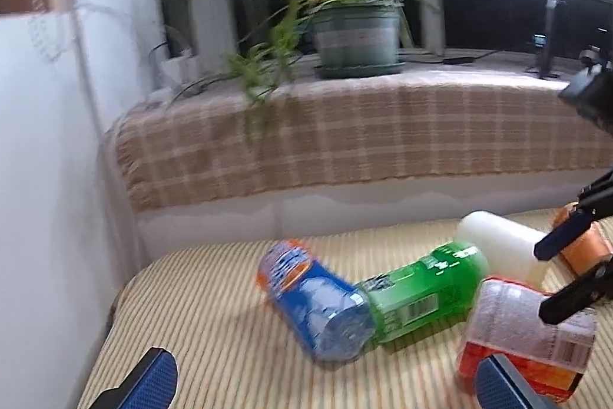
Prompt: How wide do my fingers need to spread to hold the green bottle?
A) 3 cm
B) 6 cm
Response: B) 6 cm

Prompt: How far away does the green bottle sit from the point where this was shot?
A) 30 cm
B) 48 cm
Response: A) 30 cm

